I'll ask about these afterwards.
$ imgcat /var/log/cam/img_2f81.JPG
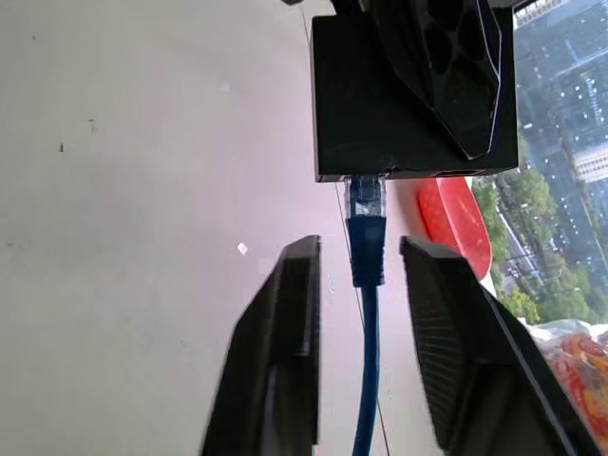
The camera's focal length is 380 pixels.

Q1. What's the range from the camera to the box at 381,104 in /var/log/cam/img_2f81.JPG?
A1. 9.5 cm

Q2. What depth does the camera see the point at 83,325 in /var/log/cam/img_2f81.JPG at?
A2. 15.9 cm

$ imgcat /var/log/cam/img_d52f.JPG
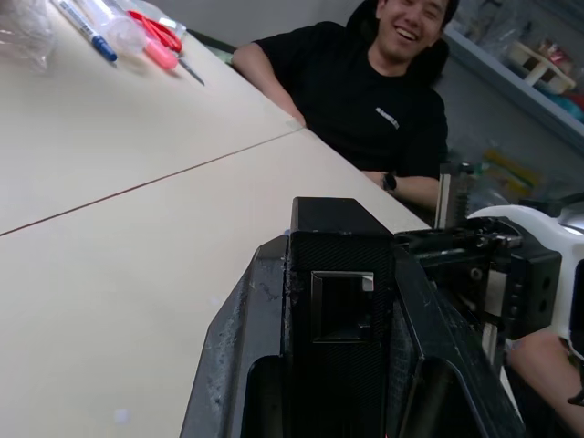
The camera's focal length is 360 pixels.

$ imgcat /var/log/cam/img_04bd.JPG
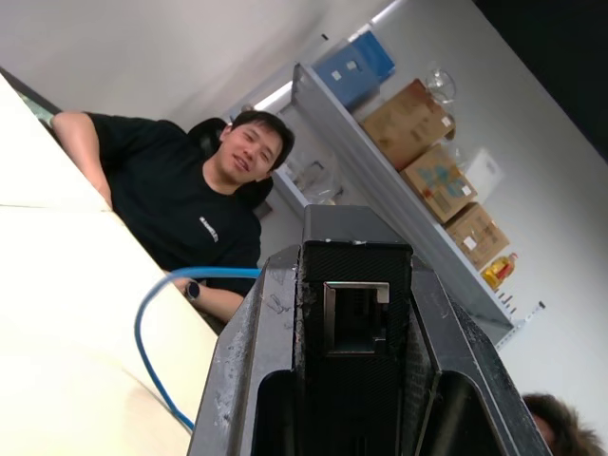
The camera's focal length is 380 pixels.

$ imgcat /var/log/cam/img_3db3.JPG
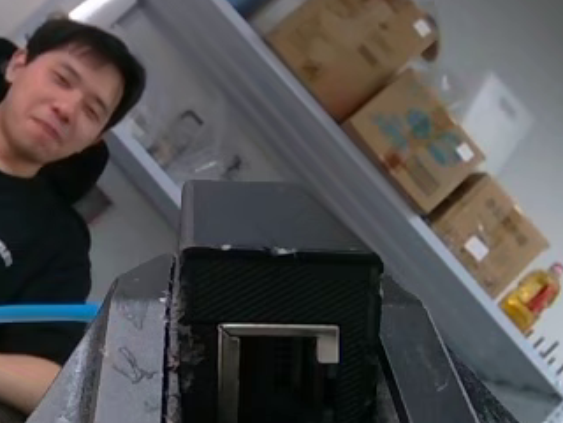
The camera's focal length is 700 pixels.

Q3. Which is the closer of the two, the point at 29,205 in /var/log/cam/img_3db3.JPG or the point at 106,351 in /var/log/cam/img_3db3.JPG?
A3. the point at 106,351 in /var/log/cam/img_3db3.JPG

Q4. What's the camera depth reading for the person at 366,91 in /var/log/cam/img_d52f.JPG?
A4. 91.3 cm

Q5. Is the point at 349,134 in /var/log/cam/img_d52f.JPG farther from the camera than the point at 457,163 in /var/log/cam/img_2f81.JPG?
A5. yep

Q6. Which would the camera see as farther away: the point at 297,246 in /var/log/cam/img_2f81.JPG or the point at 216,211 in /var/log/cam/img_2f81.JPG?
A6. the point at 216,211 in /var/log/cam/img_2f81.JPG

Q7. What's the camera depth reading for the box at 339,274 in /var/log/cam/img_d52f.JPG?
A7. 7.2 cm

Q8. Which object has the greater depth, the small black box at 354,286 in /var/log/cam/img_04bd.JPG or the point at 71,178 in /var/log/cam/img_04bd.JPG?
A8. the point at 71,178 in /var/log/cam/img_04bd.JPG

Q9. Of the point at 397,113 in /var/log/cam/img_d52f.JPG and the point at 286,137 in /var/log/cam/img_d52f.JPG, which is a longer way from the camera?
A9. the point at 397,113 in /var/log/cam/img_d52f.JPG

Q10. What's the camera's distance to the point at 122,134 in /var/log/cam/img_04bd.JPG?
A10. 91.7 cm

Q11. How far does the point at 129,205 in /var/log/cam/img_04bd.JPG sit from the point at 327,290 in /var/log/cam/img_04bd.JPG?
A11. 95.4 cm

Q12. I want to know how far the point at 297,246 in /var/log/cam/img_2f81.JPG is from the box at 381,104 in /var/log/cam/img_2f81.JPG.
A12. 4.2 cm

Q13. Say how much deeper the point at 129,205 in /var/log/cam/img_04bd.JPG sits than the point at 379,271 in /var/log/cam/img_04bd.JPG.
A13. 84.9 cm

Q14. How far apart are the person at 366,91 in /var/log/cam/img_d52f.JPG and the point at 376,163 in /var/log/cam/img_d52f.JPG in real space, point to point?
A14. 18.5 cm

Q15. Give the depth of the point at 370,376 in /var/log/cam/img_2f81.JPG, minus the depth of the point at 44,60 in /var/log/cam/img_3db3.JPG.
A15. -86.6 cm

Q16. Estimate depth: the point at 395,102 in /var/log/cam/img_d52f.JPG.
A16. 91.0 cm

